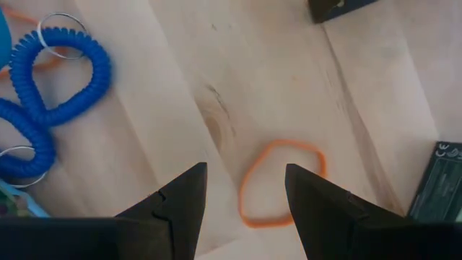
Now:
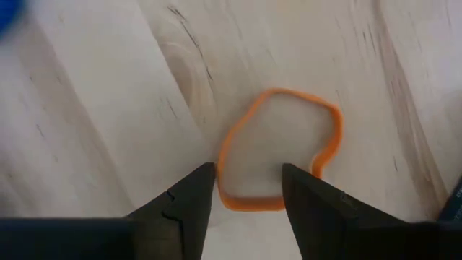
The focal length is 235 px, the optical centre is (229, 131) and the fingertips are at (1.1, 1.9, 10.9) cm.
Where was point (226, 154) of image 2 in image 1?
[246, 186]
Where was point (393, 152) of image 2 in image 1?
[362, 182]
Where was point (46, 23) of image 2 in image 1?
[123, 96]
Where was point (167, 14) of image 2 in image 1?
[206, 91]
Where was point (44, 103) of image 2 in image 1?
[116, 149]
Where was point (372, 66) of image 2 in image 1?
[344, 124]
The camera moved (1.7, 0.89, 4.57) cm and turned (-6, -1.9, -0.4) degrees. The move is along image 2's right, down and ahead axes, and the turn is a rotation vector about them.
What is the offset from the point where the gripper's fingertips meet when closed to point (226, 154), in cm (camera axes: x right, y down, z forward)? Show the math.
Match in image 1: (246, 186)
Lens distortion: small
Without the rotation = (246, 186) rotated by (6, 1.9, 0.4) degrees = (253, 161)
Parallax in x = 253 - 226 = 27 px
Pixels from centre = 253 - 229 = 24 px
Depth = (focal length * move right - pixels from centre * move ahead) / parallax = (235 * 1.7 - 24 * 4.57) / 27 = (399.5 - 109.68) / 27 = 289.82 / 27 = 10.7 cm
Right of the camera = (x - centre x) * depth / focal length = (226 - 229) * 10.7 / 235 = -0.1 cm
Down from the camera = (y - centre y) * depth / focal length = (154 - 131) * 10.7 / 235 = 1.0 cm
Offset = (right, down, depth) - fingertips = (-0.1, 1.0, 10.7) - (1.1, 1.9, 10.9) = (-1.2, -0.9, -0.2) cm
Would closing now pinch that exact spot? yes
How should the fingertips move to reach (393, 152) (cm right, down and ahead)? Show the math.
Match in image 1: (362, 182)
Lens distortion: small
Without the rotation = (362, 182) rotated by (6, 1.9, 0.4) degrees = (370, 158)
Parallax in x = 370 - 393 = -23 px
Pixels from centre = 370 - 229 = 141 px
Depth = (focal length * move right - pixels from centre * move ahead) / parallax = (235 * 1.7 - 141 * 4.57) / (-23) = (399.5 - 644.37) / (-23) = -244.87 / (-23) = 10.6 cm
Right of the camera = (x - centre x) * depth / focal length = (393 - 229) * 10.6 / 235 = 7.4 cm
Down from the camera = (y - centre y) * depth / focal length = (152 - 131) * 10.6 / 235 = 0.9 cm
Offset = (right, down, depth) - fingertips = (7.4, 0.9, 10.6) - (1.1, 1.9, 10.9) = (6.3, -1.0, -0.3) cm
Would closing now pinch that exact spot? no
